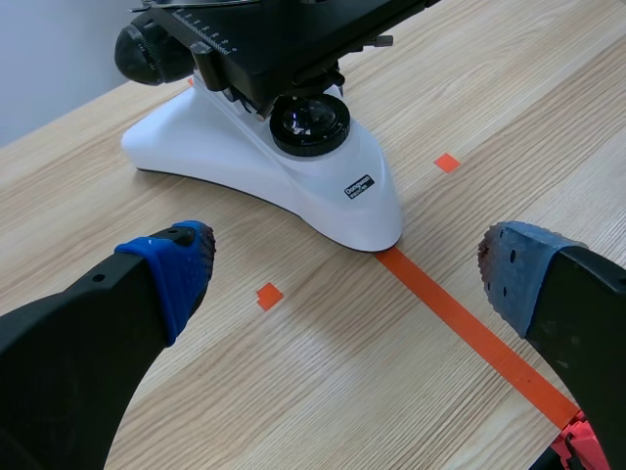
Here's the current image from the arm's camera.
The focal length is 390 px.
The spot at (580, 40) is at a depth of 45.2 cm.
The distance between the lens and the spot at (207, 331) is 31.0 cm.
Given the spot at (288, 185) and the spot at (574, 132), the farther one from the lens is the spot at (574, 132).
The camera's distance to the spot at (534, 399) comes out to 25.8 cm.
